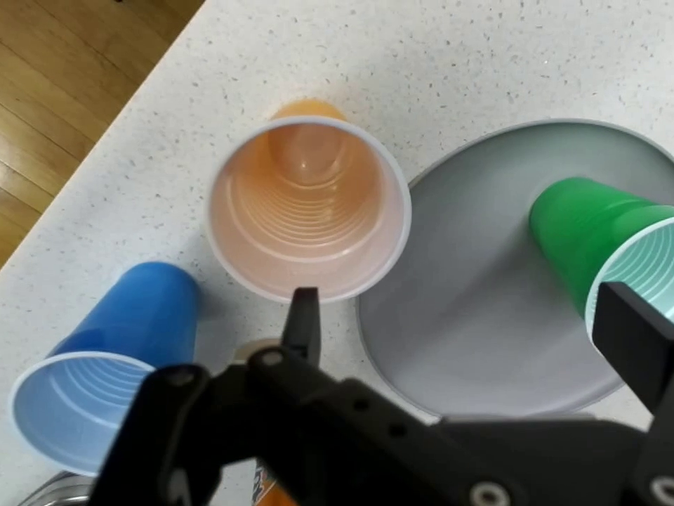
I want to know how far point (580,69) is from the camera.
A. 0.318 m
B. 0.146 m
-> A
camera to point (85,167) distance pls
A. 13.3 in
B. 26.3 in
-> A
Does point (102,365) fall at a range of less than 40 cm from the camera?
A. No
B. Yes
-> B
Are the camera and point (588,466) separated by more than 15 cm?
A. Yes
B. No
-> B
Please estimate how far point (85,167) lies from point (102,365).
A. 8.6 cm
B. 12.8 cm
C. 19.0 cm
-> B
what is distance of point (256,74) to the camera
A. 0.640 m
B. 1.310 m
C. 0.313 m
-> C
